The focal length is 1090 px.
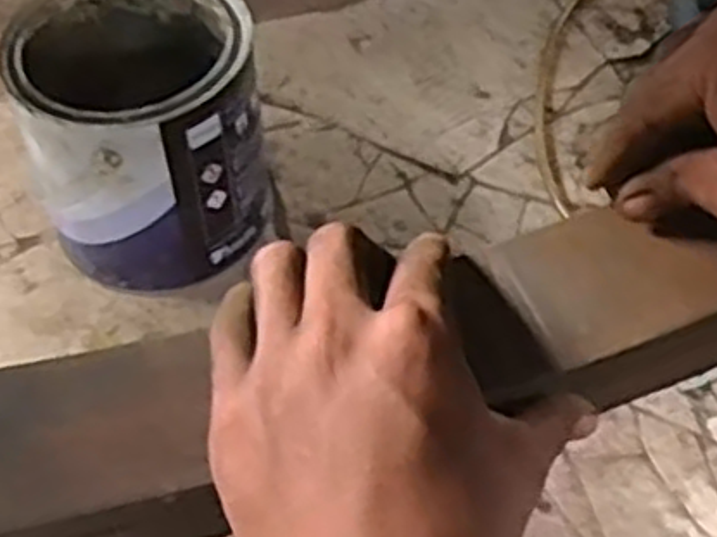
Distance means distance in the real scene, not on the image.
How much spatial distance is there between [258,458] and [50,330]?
0.382m

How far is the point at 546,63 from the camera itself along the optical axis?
804mm

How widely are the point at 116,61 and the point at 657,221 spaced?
0.415 meters

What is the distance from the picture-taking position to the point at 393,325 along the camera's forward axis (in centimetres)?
32.2

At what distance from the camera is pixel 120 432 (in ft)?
1.120

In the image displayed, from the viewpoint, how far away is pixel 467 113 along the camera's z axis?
0.779m

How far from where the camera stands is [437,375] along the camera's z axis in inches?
12.55

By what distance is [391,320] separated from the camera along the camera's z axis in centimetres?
32.4

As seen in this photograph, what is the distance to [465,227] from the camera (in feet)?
2.367

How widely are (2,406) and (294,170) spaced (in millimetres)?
439

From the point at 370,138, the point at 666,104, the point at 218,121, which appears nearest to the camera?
the point at 666,104

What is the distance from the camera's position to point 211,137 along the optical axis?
0.611 meters

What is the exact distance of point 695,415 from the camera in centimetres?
64.1

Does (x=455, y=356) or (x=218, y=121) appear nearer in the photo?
(x=455, y=356)

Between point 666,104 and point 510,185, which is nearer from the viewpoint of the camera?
point 666,104

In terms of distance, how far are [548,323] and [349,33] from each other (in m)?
0.485

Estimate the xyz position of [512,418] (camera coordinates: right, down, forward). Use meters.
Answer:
(0.049, 0.048, 0.348)

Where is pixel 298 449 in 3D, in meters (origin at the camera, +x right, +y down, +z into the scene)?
(-0.018, 0.053, 0.317)

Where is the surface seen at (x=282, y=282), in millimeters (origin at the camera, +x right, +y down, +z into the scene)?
(-25, 4, 350)

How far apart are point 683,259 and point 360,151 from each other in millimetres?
391

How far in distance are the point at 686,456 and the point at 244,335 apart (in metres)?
0.363

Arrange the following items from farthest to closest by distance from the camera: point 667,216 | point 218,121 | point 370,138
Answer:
1. point 370,138
2. point 218,121
3. point 667,216

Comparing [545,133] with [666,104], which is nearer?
[666,104]
